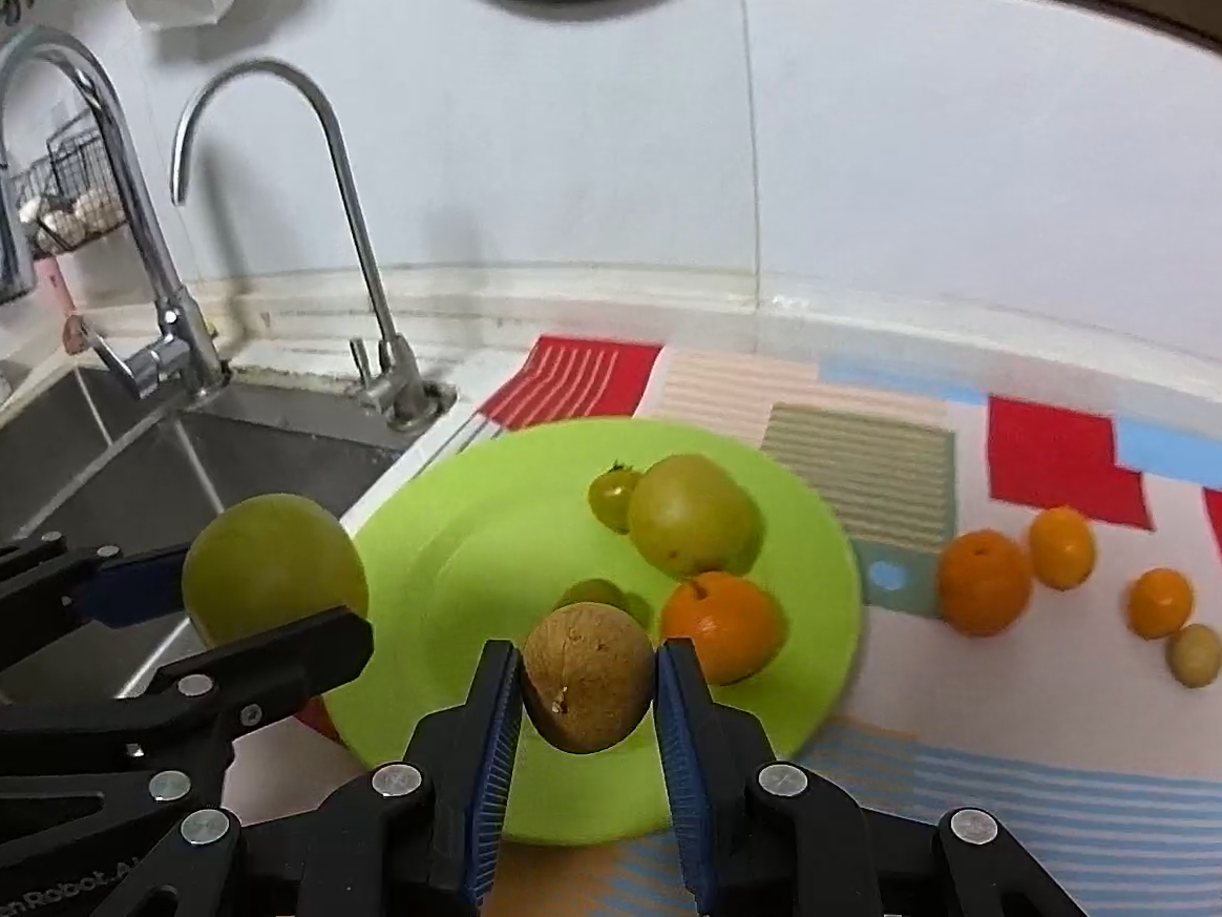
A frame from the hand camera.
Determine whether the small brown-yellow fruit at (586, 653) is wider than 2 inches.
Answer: no
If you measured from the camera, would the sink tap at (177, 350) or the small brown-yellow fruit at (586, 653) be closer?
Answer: the small brown-yellow fruit
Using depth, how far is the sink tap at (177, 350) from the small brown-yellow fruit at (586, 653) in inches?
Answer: 22.2 inches
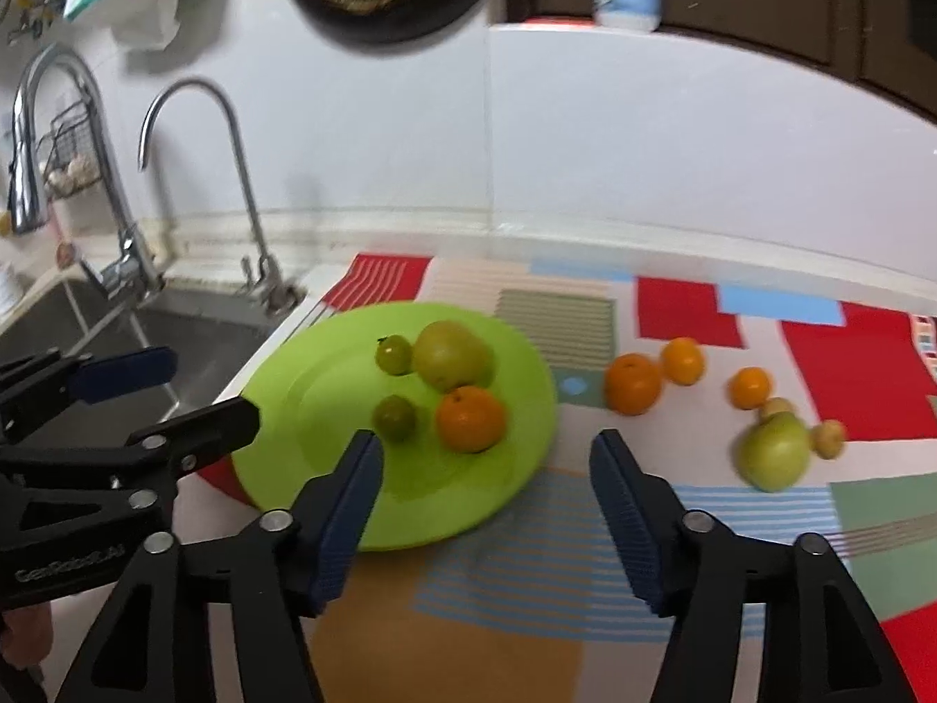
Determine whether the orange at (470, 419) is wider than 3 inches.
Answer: no
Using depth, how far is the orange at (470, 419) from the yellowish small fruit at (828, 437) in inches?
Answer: 9.8 inches
